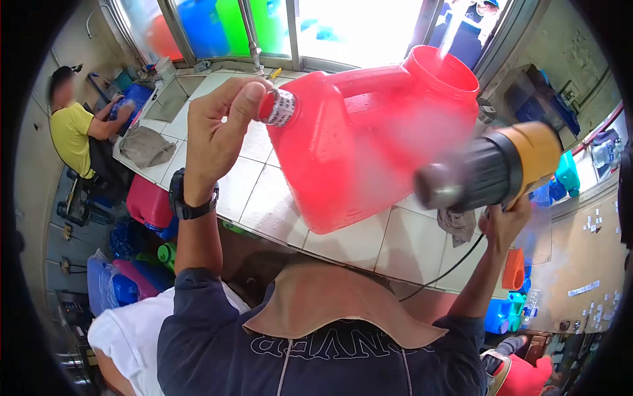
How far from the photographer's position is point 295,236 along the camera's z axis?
1.753 feet

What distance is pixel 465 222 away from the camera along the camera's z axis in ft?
1.741

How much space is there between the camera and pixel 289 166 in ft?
0.696

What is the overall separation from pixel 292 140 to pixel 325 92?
0.196ft

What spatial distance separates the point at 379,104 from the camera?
0.204m

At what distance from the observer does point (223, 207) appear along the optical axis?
0.562m

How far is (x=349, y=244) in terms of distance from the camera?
53.2 centimetres

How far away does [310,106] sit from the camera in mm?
183

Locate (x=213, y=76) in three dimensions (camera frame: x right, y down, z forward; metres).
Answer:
(-0.569, -0.607, 0.771)

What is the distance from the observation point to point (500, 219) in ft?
0.624

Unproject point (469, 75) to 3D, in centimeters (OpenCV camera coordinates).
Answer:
(21.7, -18.3, 20.6)

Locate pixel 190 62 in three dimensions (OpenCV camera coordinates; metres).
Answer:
(-0.773, -0.763, 0.762)

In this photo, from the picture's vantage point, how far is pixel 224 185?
57.3cm
